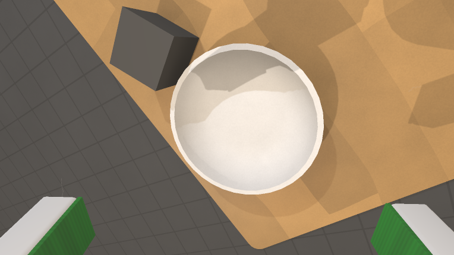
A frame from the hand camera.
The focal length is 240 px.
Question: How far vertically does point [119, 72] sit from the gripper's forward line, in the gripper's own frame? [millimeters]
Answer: 30 mm up

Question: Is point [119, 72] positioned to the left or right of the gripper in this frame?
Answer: left

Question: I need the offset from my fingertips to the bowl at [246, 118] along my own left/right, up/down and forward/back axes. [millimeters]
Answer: 9 mm to the right, 7 mm up, 81 mm forward

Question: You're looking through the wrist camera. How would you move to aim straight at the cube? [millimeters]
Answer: 44 mm to the left, 52 mm up

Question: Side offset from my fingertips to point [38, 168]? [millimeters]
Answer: 203 mm to the left

